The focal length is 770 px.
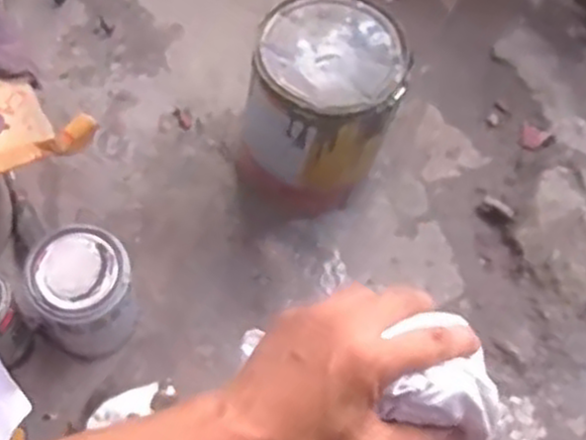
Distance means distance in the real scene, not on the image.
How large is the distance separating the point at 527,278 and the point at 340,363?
1.860 ft

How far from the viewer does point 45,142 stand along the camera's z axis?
71.9 centimetres

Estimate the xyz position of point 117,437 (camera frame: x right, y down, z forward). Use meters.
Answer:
(-0.100, 0.122, 0.419)

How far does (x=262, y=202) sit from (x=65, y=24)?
14.50 inches

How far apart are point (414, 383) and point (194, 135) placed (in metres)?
0.619

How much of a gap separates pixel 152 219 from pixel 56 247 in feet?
0.655

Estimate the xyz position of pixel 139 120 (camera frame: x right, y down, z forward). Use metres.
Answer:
(-0.201, -0.127, 0.982)

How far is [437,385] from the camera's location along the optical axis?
0.434 m

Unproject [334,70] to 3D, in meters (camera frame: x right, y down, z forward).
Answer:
(0.037, -0.151, 0.811)

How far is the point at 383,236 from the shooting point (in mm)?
949

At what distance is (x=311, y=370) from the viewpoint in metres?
0.426

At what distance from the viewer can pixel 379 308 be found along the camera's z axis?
453mm

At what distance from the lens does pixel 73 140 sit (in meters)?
0.756

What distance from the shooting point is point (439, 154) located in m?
1.013

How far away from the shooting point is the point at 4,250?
869 millimetres

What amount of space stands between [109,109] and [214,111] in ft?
0.444

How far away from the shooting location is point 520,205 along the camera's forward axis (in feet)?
3.233
